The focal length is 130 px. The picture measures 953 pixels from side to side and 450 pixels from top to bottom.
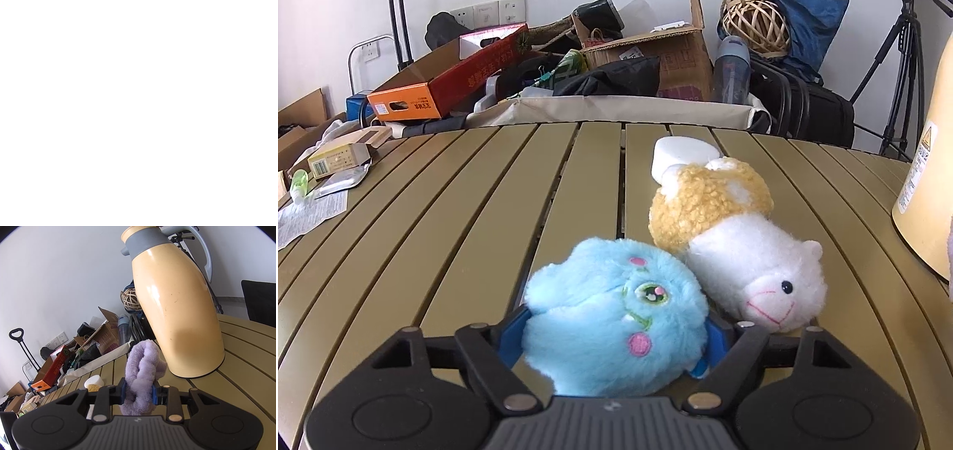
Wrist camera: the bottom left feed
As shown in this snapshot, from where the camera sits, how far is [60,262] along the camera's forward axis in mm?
779

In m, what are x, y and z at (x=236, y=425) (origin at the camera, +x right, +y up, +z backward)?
(0.048, -0.037, -0.040)

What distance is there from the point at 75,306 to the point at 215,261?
2.31 meters

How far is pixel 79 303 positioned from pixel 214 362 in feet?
3.47

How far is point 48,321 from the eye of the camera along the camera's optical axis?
3.076ft

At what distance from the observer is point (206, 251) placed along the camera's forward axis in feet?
0.47

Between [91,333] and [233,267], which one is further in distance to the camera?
[233,267]

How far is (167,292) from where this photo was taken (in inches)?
6.89

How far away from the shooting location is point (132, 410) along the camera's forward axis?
11.2 cm

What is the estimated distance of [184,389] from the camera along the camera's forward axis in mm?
223

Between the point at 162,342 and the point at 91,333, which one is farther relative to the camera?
the point at 91,333

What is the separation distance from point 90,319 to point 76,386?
27.14 inches

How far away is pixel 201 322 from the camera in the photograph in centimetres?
18.7

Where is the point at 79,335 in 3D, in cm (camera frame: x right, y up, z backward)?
(-43.2, 10.4, -85.6)

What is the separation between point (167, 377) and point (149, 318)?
137 mm

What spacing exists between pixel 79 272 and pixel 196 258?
2.26 meters

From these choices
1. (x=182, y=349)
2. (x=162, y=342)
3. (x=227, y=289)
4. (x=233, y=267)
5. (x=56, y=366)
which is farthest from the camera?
(x=227, y=289)

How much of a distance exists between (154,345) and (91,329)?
848mm

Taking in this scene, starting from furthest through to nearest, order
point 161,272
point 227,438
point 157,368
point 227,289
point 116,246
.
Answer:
point 227,289 > point 116,246 > point 161,272 > point 157,368 > point 227,438

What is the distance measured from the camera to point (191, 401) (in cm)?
7.7

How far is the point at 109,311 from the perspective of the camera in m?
0.81

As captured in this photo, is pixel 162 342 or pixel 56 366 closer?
pixel 162 342

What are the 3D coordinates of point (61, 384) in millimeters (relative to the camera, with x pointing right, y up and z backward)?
(-416, -186, -586)
